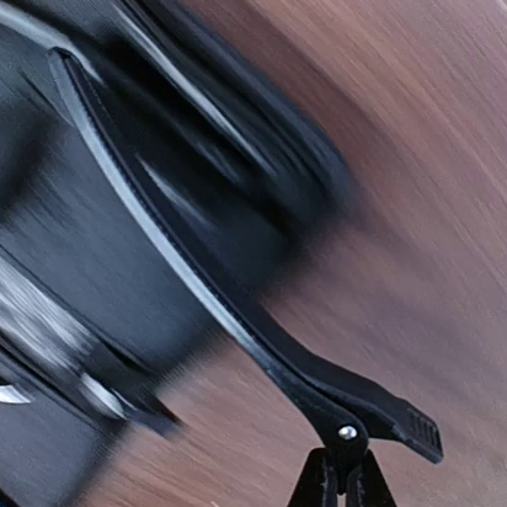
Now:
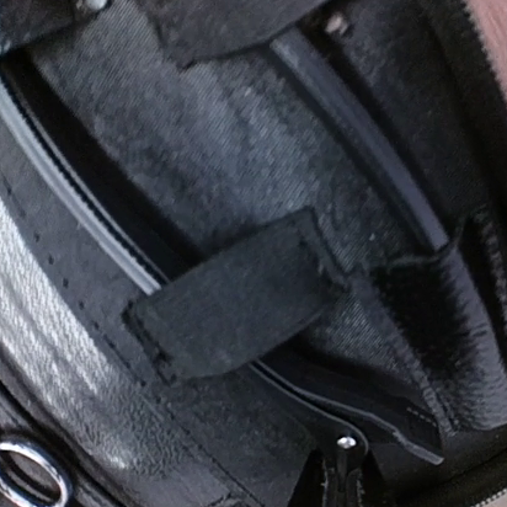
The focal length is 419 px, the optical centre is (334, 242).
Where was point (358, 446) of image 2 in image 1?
on the gripper
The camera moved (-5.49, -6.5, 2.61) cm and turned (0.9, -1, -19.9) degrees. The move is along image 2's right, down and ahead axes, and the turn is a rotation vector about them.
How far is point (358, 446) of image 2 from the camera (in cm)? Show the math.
Match in image 1: it moves with the camera, so can't triangulate
Depth ≈ 8.8 cm
